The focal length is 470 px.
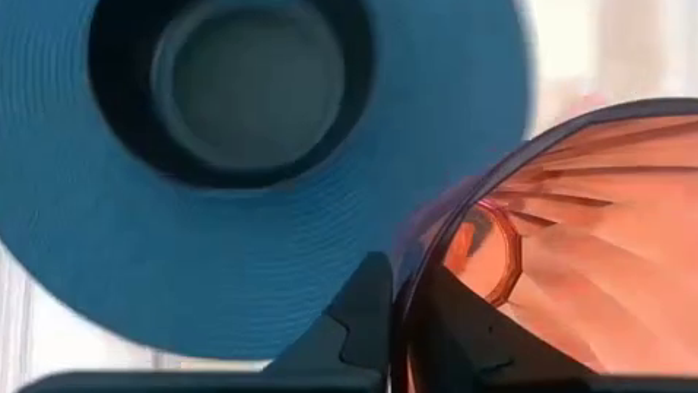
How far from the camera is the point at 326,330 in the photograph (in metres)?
0.068

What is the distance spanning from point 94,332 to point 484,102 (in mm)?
293

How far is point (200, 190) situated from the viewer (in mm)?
285

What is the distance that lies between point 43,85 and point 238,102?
0.411 feet

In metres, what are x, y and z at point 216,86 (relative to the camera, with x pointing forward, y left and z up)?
(0.310, 0.086, 0.071)

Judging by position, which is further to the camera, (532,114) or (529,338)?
(532,114)

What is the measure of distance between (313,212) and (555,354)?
24.0cm

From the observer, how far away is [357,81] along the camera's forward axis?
309 millimetres

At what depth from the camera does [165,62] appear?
0.311m

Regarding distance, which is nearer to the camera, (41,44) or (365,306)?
(365,306)

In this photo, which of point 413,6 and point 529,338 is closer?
point 529,338

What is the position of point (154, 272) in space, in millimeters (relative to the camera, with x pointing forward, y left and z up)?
(287, 119, -46)

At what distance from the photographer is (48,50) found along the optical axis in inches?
12.10

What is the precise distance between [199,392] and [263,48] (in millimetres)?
306

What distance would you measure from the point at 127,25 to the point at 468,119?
23.0 centimetres

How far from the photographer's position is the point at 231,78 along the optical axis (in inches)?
12.24

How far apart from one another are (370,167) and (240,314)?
4.81 inches

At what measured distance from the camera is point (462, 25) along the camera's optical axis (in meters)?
0.329

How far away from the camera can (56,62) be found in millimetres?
306

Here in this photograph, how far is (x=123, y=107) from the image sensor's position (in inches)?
11.49

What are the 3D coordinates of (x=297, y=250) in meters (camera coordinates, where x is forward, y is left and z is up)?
(0.293, 0.032, -0.033)
